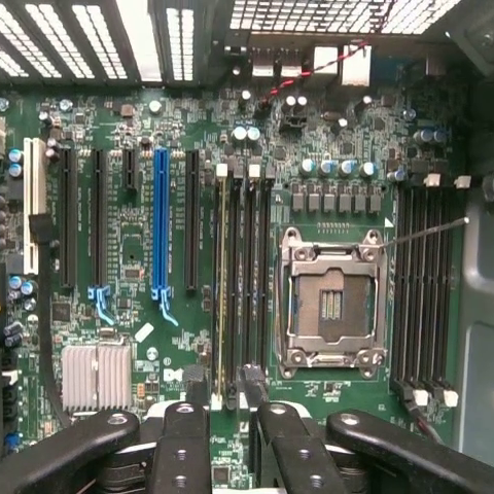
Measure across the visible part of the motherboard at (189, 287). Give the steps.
Real size ≈ 30.1 cm
Edge pixels: (8, 292), (455, 281)
Size in pixels = √((455 − 8)² + (292 − 281)²) = 447 px
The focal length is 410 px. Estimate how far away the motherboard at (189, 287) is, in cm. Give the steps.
Distance from the camera = focal length × real size / size in pixels = 410 × 30.1 / 447 = 27.6 cm
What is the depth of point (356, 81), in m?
0.241
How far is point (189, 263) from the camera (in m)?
0.269
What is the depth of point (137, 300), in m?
0.273
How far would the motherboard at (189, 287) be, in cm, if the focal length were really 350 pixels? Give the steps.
Distance from the camera = focal length × real size / size in pixels = 350 × 30.1 / 447 = 23.6 cm
